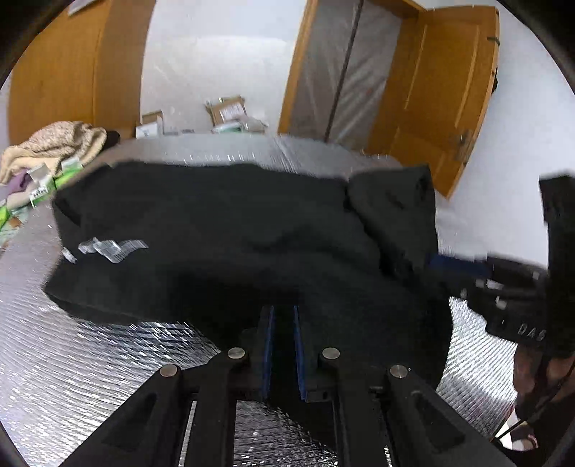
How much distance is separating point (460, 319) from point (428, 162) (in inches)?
46.48

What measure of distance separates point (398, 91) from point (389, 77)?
9.65 inches

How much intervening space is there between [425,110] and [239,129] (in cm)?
113.9

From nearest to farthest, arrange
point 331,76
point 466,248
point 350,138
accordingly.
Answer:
point 466,248 → point 331,76 → point 350,138

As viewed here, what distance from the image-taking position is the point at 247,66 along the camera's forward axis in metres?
0.97

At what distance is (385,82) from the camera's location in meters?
1.30

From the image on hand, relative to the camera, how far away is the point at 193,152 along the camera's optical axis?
376mm

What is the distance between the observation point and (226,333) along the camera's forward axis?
13.5 cm

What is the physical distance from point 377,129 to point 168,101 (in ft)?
5.22

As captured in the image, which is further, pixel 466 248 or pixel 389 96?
pixel 389 96

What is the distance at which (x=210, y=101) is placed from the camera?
1.09 m

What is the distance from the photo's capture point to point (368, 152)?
1689mm

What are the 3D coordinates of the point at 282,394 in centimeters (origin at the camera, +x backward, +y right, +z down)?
(-11.9, -0.2, 9.0)

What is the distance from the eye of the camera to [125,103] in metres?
0.79

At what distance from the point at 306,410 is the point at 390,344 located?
0.248ft

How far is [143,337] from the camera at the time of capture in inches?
5.08

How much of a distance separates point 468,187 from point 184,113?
5.644ft

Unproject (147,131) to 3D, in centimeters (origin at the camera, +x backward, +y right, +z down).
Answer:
(-101.2, -84.5, -73.6)

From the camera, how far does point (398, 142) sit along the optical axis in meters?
1.26

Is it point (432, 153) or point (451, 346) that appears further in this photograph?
point (432, 153)

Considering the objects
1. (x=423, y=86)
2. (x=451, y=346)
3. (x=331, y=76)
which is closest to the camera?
(x=451, y=346)

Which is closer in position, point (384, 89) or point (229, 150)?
point (229, 150)

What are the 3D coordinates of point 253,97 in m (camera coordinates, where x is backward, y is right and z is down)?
(-1.123, -0.201, -0.964)
